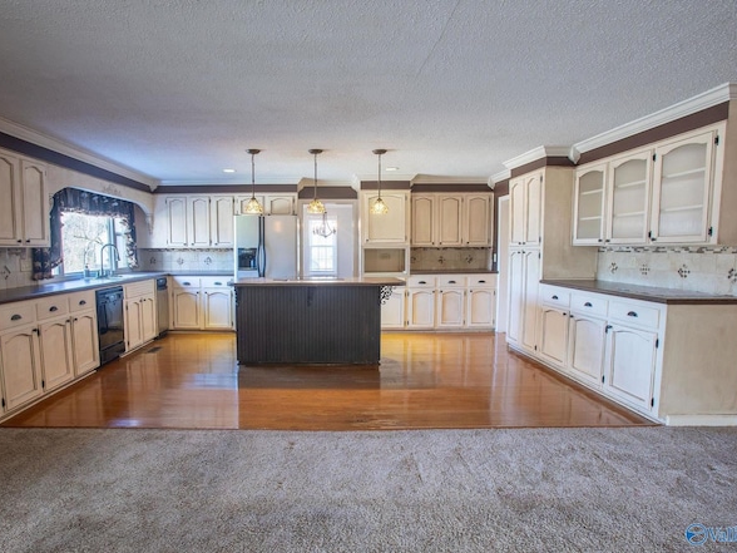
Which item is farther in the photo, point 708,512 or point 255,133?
point 255,133

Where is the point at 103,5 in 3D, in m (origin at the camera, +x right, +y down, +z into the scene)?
(-1.18, -1.20, 1.67)

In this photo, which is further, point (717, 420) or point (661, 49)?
point (717, 420)

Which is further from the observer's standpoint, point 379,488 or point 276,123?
point 276,123

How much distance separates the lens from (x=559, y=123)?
129 inches

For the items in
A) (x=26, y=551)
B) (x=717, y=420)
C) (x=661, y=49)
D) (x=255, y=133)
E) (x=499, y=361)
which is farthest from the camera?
(x=499, y=361)

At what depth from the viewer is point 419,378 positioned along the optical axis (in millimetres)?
3738

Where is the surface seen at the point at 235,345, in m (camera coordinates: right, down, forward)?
(-1.78, 0.92, 5.00)

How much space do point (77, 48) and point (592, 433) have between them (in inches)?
154

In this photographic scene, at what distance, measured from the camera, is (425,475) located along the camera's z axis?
6.96 ft

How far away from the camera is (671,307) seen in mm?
2684

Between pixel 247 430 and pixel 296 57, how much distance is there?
7.90ft

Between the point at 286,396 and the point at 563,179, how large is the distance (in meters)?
3.61

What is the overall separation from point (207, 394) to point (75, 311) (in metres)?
1.55

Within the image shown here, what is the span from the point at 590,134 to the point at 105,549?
15.0 ft

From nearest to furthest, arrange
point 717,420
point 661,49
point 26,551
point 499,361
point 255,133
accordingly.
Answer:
point 26,551 < point 661,49 < point 717,420 < point 255,133 < point 499,361

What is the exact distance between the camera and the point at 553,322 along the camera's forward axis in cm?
398

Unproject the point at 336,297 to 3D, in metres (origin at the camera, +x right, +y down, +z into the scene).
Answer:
(-0.35, 0.23, 4.09)

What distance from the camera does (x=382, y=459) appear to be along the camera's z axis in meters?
2.28

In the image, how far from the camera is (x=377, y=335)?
13.7 ft

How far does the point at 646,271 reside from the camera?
142 inches

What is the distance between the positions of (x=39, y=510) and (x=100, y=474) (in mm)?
306

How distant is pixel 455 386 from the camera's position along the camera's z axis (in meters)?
3.50
